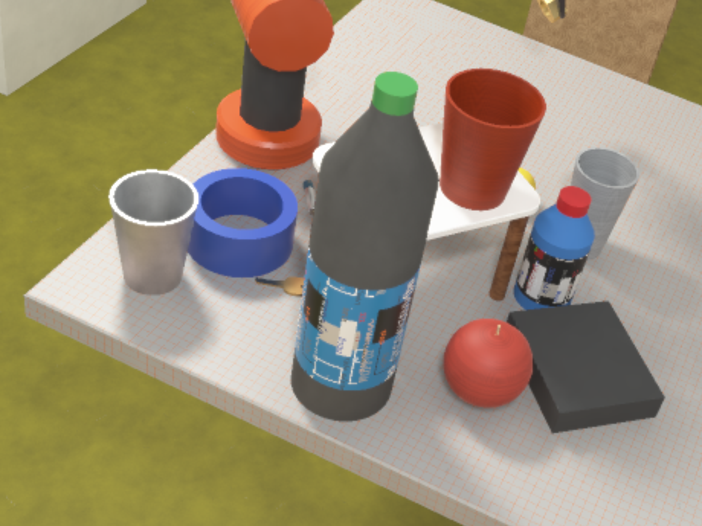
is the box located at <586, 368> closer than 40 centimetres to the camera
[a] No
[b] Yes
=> [a]
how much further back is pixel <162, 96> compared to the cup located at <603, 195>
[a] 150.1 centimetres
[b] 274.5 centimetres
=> [a]
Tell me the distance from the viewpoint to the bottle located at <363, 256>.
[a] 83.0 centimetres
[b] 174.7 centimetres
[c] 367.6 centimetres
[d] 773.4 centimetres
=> [a]
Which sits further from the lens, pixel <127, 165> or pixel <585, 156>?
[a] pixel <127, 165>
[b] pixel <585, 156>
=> [a]
